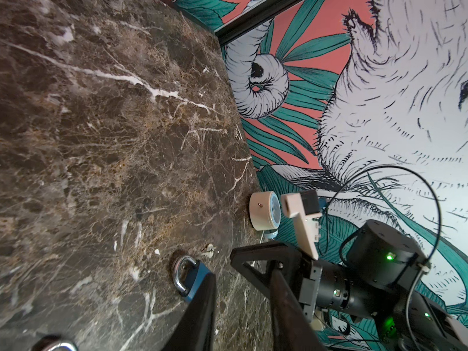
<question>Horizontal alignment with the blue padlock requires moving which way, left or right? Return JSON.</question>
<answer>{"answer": "left"}</answer>
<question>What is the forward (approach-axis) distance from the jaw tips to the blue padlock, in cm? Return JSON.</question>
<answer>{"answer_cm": 11.3}</answer>
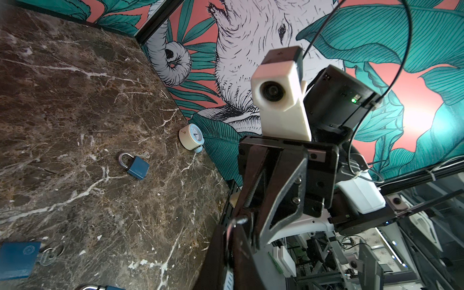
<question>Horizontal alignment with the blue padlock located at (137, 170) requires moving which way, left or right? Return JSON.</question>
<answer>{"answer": "left"}</answer>
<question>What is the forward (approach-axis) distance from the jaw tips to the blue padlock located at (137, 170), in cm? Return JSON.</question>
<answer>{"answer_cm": 26.0}</answer>
